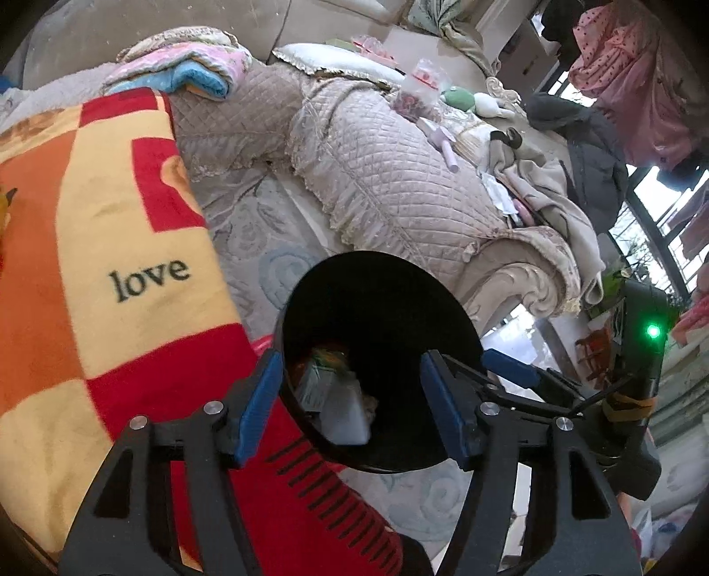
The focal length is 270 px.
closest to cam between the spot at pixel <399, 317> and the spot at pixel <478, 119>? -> The spot at pixel <399, 317>, I think.
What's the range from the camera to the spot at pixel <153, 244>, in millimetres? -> 153 millimetres, roughly.
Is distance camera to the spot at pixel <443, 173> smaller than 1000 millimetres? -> Yes
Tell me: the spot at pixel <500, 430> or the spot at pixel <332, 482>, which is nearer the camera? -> The spot at pixel <500, 430> sits closer.
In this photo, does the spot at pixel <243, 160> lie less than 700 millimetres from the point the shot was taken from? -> No
